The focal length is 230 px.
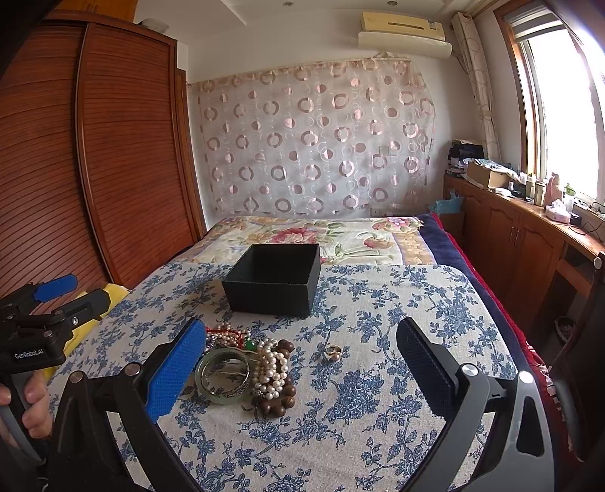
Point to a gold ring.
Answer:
[333, 353]

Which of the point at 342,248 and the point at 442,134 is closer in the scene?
the point at 342,248

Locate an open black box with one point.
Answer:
[274, 278]

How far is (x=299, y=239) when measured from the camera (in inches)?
51.27

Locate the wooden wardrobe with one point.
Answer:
[95, 170]

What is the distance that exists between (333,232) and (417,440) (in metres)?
1.232

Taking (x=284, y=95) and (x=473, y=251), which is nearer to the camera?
(x=473, y=251)

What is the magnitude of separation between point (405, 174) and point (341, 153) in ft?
2.042

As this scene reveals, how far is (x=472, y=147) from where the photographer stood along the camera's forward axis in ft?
4.836

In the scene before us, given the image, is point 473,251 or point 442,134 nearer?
point 473,251

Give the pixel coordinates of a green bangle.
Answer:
(224,375)

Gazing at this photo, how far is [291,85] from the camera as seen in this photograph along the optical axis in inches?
67.26

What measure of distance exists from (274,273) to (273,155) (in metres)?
1.886

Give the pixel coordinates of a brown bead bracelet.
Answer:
(282, 403)

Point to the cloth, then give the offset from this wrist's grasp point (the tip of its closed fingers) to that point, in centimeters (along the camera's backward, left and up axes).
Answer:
[378,416], offset (-4.8, -7.4, -12.0)

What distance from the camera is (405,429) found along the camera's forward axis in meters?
0.157

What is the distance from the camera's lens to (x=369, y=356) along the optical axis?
24.7 centimetres

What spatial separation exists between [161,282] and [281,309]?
1.005 feet

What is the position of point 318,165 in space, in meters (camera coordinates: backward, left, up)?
(-2.032, -0.162, 0.819)

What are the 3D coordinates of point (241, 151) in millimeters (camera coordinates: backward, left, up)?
(-2050, 584, 1008)

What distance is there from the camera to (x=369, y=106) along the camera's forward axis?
5.575 ft

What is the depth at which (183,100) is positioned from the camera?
171.8 cm

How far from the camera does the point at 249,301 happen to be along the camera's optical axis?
1.077 feet
